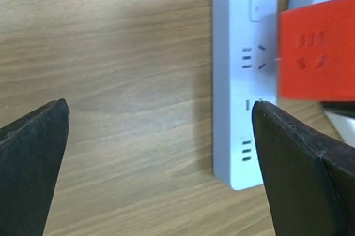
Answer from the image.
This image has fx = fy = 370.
The gap from the gripper tips to the strip at pixel (x=245, y=91) is around 0.13 m.
Measured sideways from the fingers, the position of the cube at pixel (x=346, y=47) is 0.10 m to the right.
Only counting the approach direction, the cube at pixel (x=346, y=47) is forward of the fingertip plane by 0.05 m.
